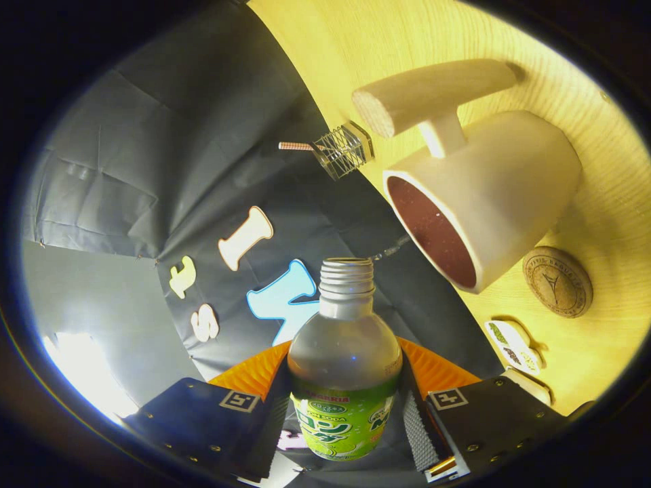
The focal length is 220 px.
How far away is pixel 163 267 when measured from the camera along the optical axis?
3.668 feet

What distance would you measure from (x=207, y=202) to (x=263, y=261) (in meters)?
0.49

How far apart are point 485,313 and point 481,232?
1.217 feet

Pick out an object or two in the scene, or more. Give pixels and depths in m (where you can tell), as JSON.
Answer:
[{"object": "white cylindrical cup", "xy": [495, 196], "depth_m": 0.063}, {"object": "round cork coaster", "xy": [557, 281]}, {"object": "uncapped clear plastic bottle", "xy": [344, 366]}, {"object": "table", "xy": [610, 224]}]

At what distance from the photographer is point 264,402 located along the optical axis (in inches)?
2.63

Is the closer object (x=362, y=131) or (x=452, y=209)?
(x=452, y=209)

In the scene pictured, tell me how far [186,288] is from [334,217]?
872mm

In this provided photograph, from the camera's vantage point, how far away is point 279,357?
0.357ft

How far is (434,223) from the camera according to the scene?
114 millimetres

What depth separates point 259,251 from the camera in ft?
2.62

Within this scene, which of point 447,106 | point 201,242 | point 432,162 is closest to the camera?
point 447,106

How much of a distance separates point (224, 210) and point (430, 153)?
0.99 meters

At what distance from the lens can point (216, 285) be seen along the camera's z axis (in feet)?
2.85

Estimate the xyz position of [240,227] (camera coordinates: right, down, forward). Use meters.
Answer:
(-0.349, -0.080, 0.863)

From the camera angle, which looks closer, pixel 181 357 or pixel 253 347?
pixel 253 347

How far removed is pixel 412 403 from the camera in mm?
65

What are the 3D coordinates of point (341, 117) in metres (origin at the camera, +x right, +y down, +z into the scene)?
(0.026, -0.301, 0.391)

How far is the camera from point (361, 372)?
8.5 cm
